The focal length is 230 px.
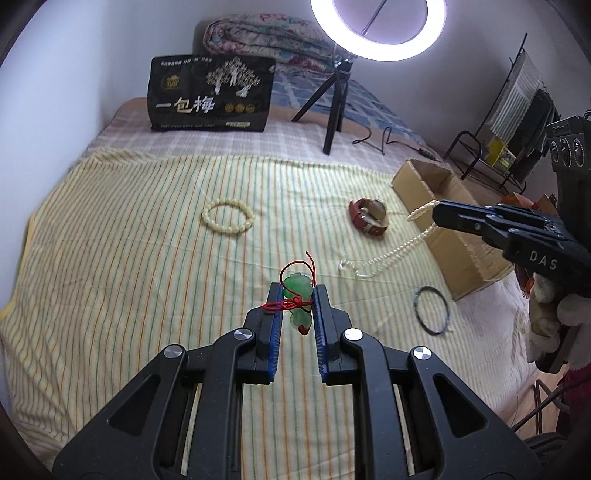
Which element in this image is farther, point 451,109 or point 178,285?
point 451,109

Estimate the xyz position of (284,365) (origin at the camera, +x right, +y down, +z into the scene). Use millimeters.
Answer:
(-11, 116, 177)

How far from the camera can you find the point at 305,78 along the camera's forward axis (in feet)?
3.035

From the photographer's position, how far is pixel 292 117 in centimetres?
50.3

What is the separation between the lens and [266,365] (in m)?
0.068

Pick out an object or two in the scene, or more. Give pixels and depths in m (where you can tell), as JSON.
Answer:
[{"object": "pearl necklace", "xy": [392, 255]}, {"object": "bed", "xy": [111, 266], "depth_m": 0.178}, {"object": "striped sheet", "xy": [129, 259], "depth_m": 0.191}, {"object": "green pendant", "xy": [297, 295], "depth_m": 0.118}]

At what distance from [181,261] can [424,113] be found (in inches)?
85.35

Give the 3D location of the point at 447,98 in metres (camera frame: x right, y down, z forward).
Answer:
(1.362, -1.218, 1.433)

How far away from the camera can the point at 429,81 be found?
133.6cm

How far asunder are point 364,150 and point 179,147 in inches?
15.13

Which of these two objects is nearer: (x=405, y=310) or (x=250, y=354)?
(x=250, y=354)

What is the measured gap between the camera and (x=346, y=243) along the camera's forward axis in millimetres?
282

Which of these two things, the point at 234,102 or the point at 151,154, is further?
the point at 234,102

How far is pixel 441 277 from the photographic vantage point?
0.946ft

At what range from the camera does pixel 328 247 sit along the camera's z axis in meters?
0.272

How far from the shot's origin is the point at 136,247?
200 millimetres

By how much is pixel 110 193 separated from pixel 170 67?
0.245 m

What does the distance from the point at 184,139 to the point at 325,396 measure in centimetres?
42.0
